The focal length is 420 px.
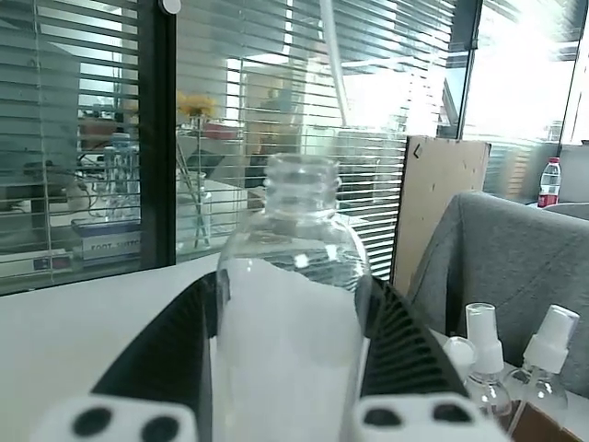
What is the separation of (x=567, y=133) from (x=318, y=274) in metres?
1.661

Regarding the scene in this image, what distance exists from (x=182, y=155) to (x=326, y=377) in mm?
578

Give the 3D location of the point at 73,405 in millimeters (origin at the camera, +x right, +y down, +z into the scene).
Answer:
(-37, 32, 71)

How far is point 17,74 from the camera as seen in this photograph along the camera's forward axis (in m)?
0.507

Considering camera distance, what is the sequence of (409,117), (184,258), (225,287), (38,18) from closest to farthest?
(225,287)
(38,18)
(184,258)
(409,117)

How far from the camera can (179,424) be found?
0.228ft

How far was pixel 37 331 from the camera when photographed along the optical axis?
47.7cm

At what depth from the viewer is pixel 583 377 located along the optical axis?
45.4cm

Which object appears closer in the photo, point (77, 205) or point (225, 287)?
point (225, 287)

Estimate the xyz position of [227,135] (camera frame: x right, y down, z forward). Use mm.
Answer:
(-104, -134, 699)

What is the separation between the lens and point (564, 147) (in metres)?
1.434

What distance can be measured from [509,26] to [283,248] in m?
1.290

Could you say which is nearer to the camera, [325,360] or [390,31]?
[325,360]

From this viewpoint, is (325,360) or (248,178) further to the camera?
(248,178)

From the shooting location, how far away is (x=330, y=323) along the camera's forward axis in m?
0.119

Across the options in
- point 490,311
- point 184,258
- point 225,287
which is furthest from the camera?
point 184,258

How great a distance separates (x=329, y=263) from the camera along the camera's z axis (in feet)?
0.382

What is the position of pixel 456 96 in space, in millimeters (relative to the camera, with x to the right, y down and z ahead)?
(423, -303, 1062)

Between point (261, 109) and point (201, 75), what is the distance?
12.5 centimetres

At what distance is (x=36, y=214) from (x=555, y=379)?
60.3 cm

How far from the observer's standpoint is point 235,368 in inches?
4.86

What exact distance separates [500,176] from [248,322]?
1.335 metres

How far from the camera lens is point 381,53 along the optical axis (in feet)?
2.862
